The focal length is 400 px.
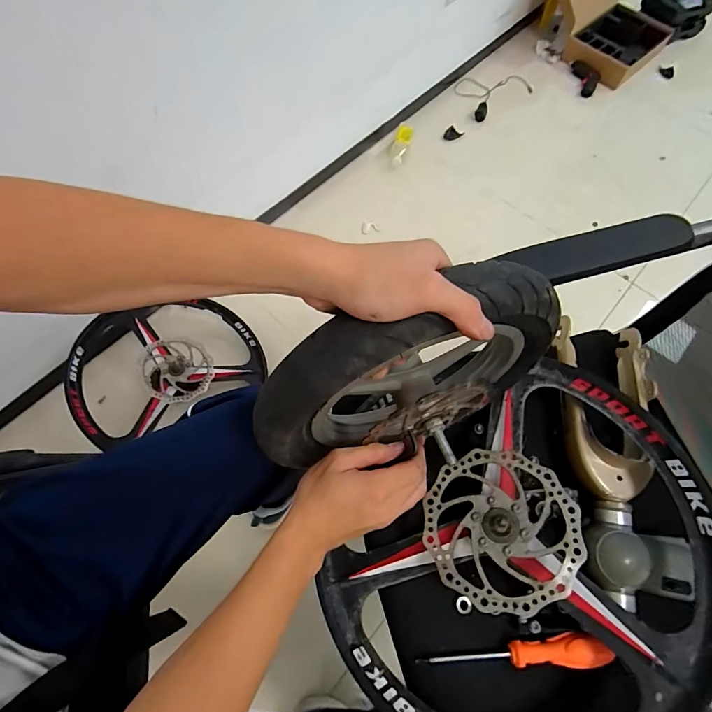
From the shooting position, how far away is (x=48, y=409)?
97.9 centimetres

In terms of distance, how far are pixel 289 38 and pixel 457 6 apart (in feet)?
2.21

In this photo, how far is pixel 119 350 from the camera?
995 mm

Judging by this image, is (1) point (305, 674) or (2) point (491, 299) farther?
(1) point (305, 674)

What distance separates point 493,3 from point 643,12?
0.74 meters

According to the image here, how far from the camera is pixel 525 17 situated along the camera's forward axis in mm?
1623

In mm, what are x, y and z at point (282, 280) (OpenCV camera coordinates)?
(-45, -47, 248)

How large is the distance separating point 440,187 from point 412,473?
3.862 ft

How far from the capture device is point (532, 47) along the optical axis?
1.61m

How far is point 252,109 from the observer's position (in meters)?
1.06

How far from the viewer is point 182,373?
87.4 cm

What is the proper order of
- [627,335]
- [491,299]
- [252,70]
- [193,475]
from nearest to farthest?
[491,299] → [193,475] → [627,335] → [252,70]

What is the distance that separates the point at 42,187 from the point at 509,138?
61.42 inches

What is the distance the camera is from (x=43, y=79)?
599 millimetres

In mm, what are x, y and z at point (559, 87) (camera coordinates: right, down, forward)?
(787, -1036, 1549)

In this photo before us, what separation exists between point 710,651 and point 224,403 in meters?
0.52

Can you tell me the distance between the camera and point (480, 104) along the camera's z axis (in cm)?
143.0

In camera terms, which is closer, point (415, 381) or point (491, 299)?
point (491, 299)

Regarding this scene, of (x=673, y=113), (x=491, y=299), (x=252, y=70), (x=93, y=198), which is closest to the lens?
(x=93, y=198)

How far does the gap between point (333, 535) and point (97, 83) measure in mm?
757

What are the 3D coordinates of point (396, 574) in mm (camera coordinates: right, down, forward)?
(44, 240, 441)

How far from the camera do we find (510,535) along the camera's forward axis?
0.40m

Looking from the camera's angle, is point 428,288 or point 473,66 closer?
point 428,288
